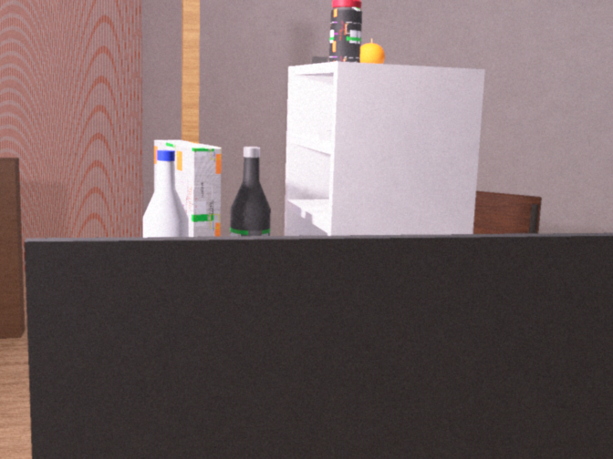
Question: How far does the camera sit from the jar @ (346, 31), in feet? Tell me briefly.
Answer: 4.6 ft or so.

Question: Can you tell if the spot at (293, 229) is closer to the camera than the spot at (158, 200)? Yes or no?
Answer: No.

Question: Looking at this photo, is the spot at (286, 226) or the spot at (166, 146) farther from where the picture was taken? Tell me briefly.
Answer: The spot at (286, 226) is further.

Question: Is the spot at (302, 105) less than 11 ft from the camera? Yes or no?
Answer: Yes.

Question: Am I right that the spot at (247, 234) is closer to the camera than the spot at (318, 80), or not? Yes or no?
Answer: Yes.

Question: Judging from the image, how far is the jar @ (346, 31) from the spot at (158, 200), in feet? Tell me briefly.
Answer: Roughly 1.6 ft.

